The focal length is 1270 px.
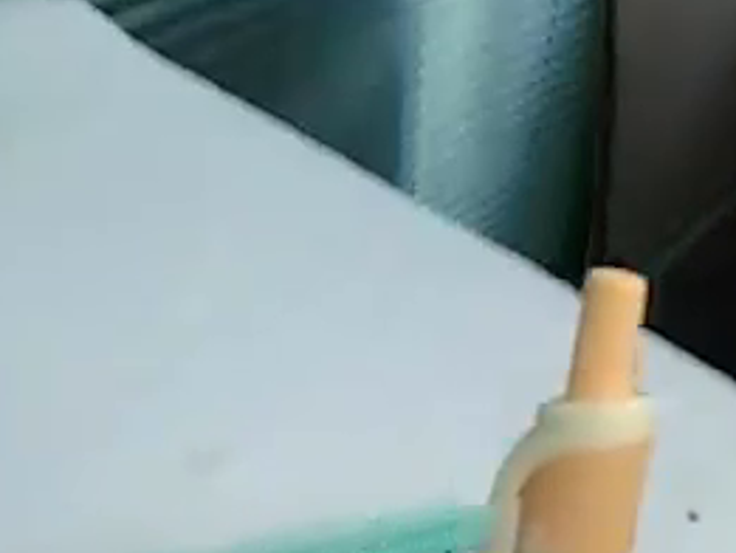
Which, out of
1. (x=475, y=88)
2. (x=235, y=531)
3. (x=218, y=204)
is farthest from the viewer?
(x=475, y=88)

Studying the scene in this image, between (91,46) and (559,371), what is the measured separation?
1.112 ft

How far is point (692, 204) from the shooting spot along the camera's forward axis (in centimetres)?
148.5

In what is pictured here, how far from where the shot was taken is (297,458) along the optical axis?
52.0cm

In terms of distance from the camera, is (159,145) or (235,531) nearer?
(235,531)

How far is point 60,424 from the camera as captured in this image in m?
0.529

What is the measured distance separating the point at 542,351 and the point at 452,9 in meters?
0.632

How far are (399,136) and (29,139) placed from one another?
533 mm

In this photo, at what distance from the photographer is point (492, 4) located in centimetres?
118.9

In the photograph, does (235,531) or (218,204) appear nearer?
(235,531)

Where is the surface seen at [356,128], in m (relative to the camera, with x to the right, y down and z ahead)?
(-0.008, -0.125, 1.122)

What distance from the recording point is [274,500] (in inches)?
19.77

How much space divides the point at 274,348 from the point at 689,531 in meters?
0.197

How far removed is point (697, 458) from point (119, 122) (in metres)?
0.347

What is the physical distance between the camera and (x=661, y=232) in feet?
4.743

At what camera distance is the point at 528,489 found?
0.423 ft

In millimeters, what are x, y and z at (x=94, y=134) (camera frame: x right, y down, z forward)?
(-135, -70, 686)

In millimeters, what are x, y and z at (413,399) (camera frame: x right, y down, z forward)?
(19, 52, 549)

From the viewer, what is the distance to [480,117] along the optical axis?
1254mm

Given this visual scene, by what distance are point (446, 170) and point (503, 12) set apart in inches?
6.14

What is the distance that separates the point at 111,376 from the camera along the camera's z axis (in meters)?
0.551

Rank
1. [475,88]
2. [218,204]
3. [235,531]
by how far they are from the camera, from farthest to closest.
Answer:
[475,88]
[218,204]
[235,531]
